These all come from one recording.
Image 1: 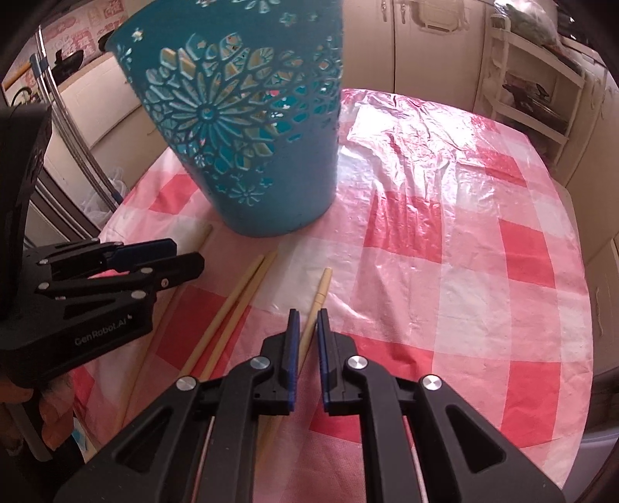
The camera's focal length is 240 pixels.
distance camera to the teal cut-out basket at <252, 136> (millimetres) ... 95
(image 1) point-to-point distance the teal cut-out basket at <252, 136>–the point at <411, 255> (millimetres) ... 117
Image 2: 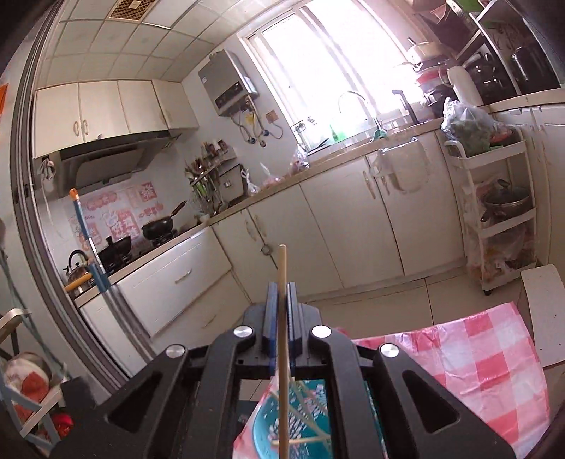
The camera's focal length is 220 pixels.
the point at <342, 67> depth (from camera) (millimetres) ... 1203
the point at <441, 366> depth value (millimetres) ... 231
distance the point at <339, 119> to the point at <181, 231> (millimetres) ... 1595
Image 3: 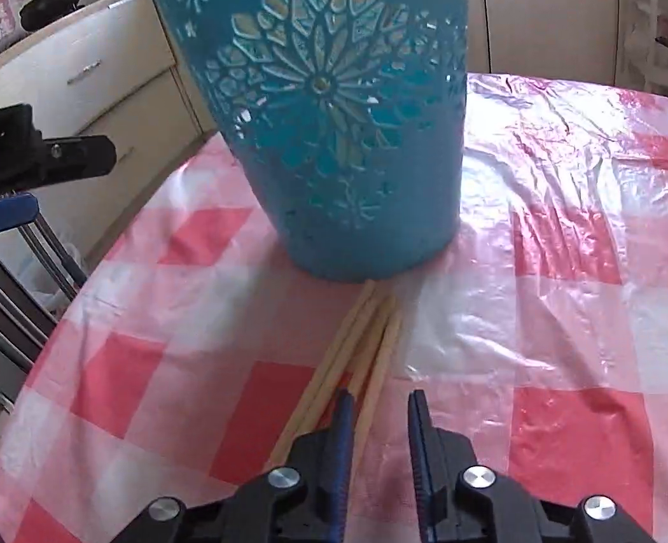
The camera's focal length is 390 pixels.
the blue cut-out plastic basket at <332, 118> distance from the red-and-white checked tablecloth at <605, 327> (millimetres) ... 136
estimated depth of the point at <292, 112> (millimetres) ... 125
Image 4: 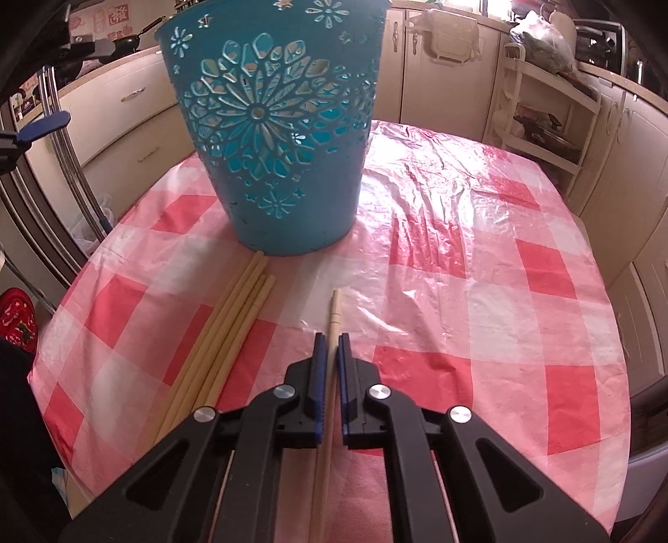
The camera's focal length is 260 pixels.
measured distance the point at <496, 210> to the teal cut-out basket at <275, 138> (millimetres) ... 206
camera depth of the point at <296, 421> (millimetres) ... 69
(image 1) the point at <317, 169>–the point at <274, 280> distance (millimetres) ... 72
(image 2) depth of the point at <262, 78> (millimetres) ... 1403
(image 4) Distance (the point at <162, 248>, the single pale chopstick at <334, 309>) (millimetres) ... 157
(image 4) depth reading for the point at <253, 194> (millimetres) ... 131
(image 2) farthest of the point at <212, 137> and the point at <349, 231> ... point at <212, 137>
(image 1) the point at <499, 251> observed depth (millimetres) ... 133
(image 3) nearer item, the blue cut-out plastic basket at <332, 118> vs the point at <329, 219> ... blue cut-out plastic basket at <332, 118>
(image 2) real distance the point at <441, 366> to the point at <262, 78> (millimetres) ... 1929
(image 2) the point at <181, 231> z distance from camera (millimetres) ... 1783
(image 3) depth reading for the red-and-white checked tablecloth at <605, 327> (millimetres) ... 133
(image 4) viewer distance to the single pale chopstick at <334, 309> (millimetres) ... 144
